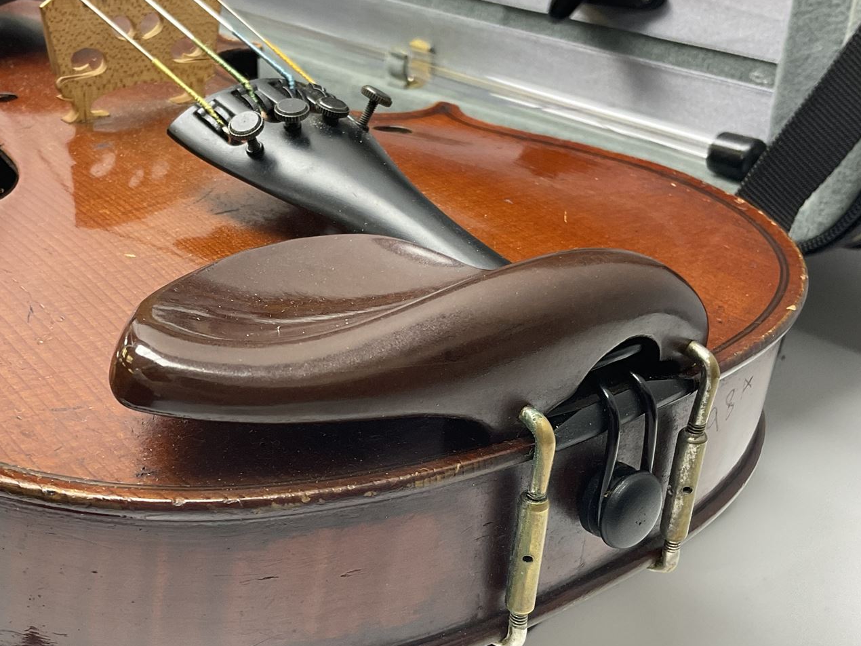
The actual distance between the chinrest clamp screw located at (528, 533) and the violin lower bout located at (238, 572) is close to 2.0 inches.
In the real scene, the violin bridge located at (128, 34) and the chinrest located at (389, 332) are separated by 7.2 inches, point to point.
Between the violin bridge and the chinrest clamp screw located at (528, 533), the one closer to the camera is the chinrest clamp screw.
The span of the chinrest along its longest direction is 3.9 inches.
